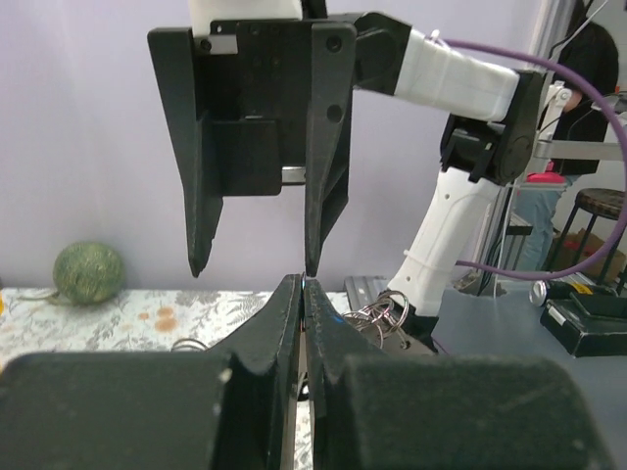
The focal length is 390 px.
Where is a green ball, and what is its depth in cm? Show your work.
Pixel: (88, 273)
Edge pixels: (89, 242), (89, 304)
Size in the image = 304 - 242 = 62 px
True size: about 11.4 cm
Distance = focal length * true size / size in the image = 390 * 11.4 / 62 = 71.7 cm
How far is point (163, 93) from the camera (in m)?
0.190
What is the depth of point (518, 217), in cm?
108.4
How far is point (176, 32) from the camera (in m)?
0.181
